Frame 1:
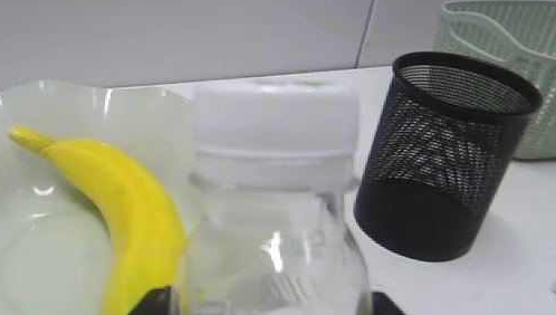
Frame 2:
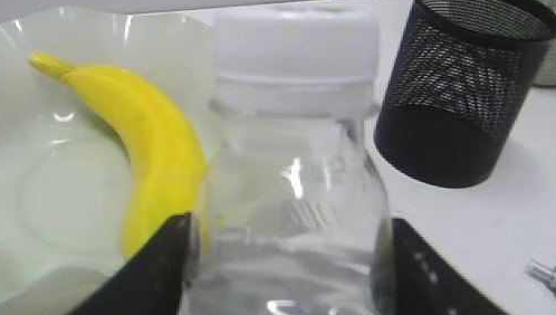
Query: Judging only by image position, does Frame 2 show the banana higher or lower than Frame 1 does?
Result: higher
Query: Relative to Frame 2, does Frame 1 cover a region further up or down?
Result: up
